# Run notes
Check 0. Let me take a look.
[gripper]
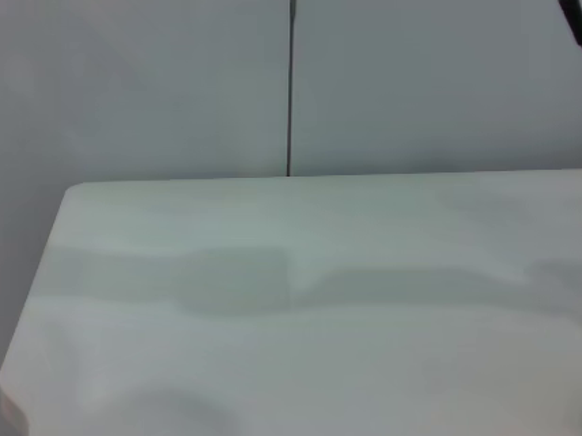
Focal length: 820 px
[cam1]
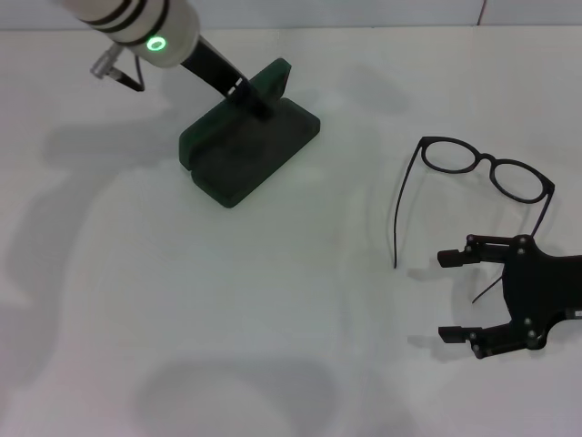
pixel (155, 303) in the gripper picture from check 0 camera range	55.5 centimeters
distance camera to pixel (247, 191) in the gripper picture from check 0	79.1 centimeters
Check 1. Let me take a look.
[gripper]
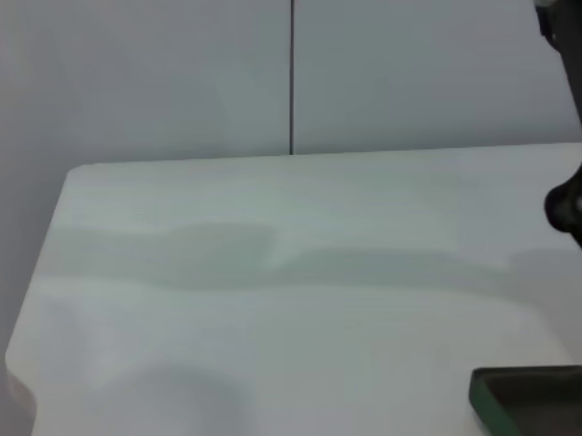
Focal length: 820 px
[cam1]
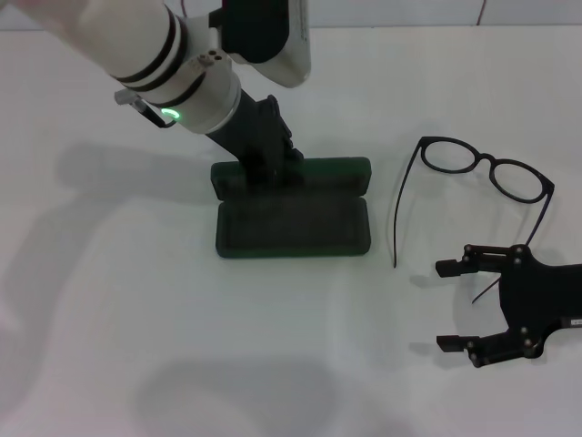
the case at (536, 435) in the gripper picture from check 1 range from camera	38.4 centimeters
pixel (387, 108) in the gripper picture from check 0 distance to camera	85.6 centimeters
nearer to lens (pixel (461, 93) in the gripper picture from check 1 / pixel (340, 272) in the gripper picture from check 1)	pixel (340, 272) in the gripper picture from check 1
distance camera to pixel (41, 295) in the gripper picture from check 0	55.5 centimeters
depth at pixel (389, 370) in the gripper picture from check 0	49.3 centimeters
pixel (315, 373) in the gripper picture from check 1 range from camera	45.4 centimeters
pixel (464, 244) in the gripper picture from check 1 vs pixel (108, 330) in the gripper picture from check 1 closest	pixel (108, 330) in the gripper picture from check 1
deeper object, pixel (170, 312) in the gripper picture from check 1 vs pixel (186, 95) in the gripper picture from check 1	pixel (186, 95) in the gripper picture from check 1
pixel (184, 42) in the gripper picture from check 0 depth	78.6 centimeters
